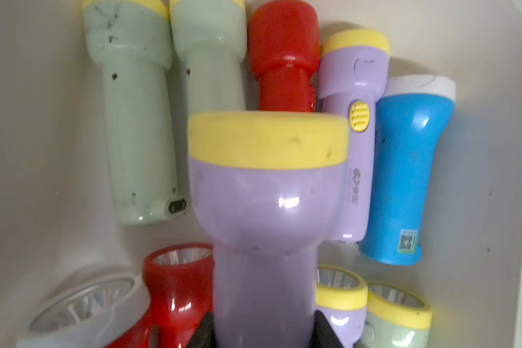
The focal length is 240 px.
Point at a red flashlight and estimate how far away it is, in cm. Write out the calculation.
Location: (283, 29)
Edges: (249, 55), (319, 55)
Size in the image = 319 - 249 = 70 px
Actual size ≈ 4.3 cm
Distance = focal length · actual size / size in the image = 240 · 4.3 / 70 = 14.7 cm
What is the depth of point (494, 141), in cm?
13.7
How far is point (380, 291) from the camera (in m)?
0.174
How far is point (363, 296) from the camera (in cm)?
14.1
